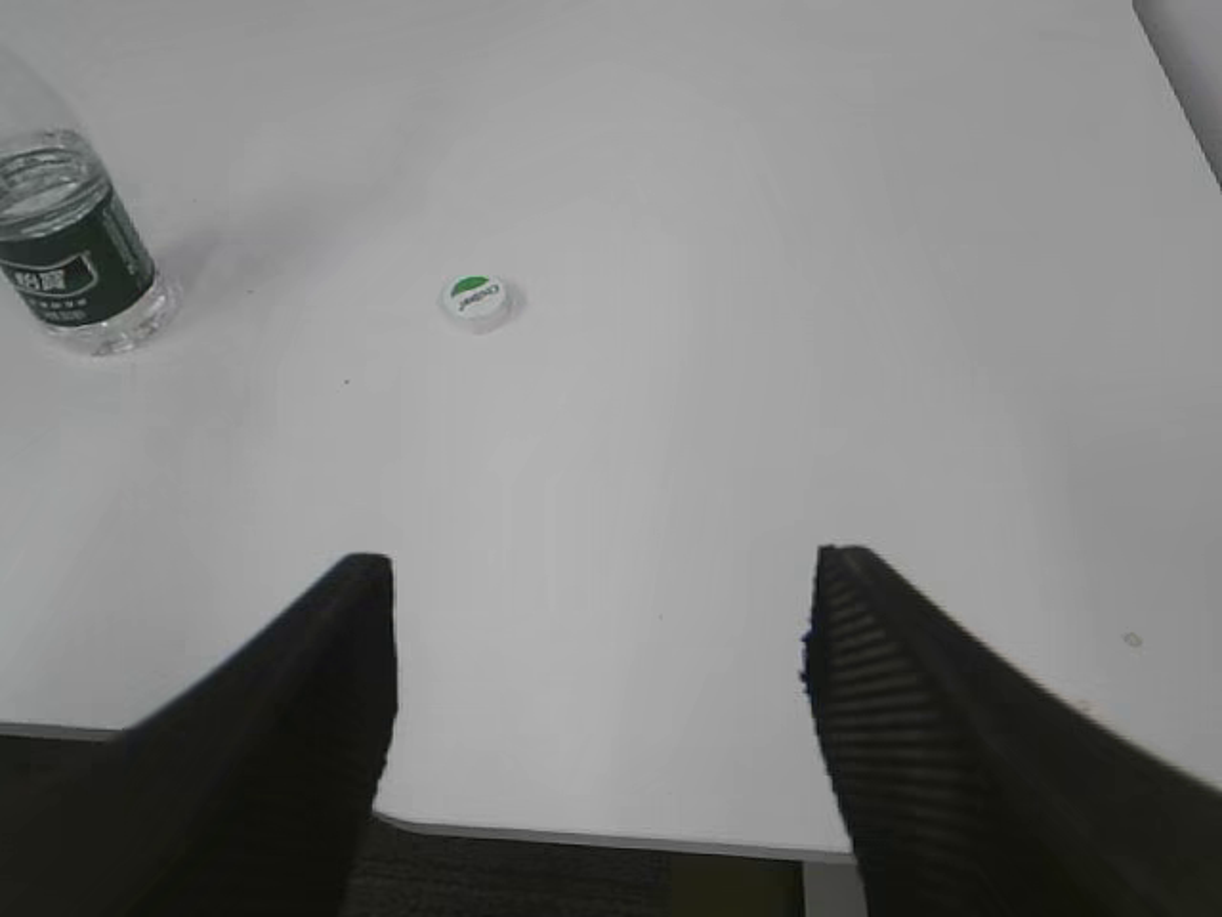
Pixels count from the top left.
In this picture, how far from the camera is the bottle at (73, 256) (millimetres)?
It's 402 mm away.
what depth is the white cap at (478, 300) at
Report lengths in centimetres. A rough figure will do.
I'd estimate 46 cm.
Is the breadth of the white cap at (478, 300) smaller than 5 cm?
Yes.
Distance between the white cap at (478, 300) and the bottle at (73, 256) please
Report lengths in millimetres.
Estimated: 174 mm.
